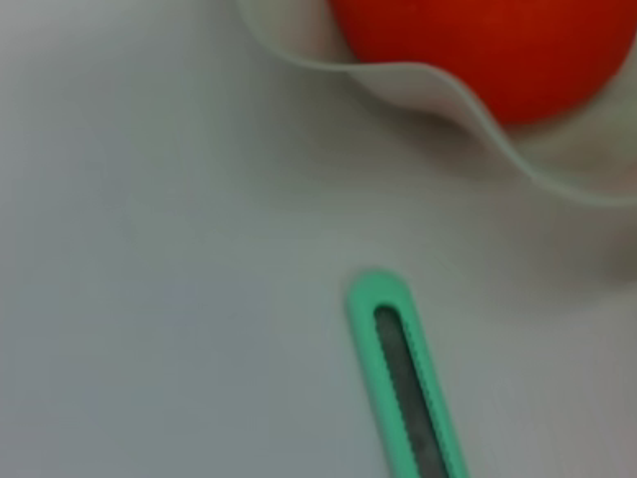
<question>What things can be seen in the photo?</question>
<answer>There is a red round object in a pale wavy-rimmed container and a green tool with a dark slot, on a plain grey surface.</answer>
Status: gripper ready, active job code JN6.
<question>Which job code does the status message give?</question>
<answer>The active job code is JN6.</answer>
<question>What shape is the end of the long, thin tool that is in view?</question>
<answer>Rounded</answer>
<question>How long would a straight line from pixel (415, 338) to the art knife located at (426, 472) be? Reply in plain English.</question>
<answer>Straight-line distance, pixel (415, 338) to the art knife located at (426, 472): 3.2 cm.</answer>
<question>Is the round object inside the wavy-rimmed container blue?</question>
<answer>No, the round object in the container is red.</answer>
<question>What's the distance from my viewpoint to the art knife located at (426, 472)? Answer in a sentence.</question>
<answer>The distance between the lens and the art knife located at (426, 472) is 21.5 cm.</answer>
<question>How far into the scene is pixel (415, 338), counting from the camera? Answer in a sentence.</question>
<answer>Pixel (415, 338) has a depth from the camera of 23.1 cm.</answer>
